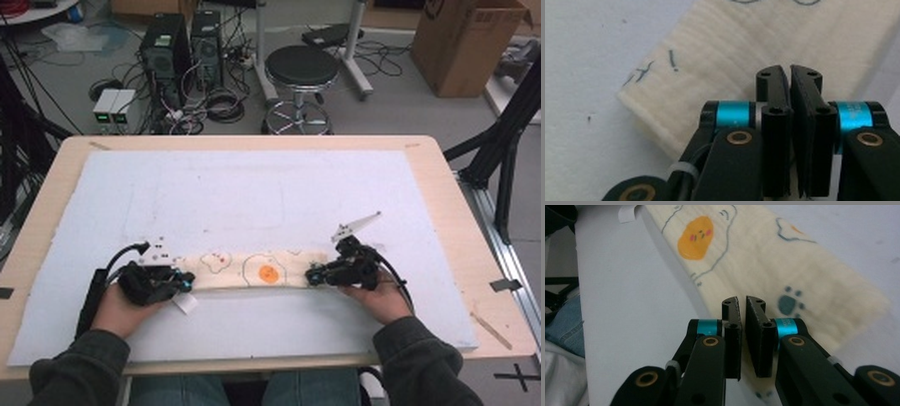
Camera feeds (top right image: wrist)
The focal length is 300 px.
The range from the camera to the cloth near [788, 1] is 122 mm.
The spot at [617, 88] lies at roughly 125 mm from the camera.
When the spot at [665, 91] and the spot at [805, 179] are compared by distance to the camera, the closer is the spot at [805, 179].
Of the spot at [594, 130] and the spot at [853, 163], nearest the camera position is the spot at [853, 163].
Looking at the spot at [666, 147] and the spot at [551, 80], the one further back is the spot at [551, 80].
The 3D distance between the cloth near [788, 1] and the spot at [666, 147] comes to 77 mm.
